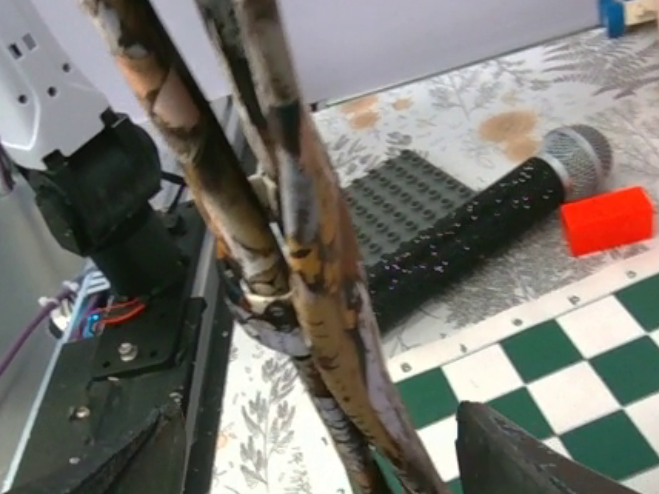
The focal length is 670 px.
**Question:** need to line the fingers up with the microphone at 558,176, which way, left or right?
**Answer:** right

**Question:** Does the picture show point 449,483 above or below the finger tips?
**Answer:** below

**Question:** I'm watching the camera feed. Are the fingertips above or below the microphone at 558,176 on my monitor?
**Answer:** below

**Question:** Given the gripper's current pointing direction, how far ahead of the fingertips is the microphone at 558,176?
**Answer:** approximately 27.4 cm

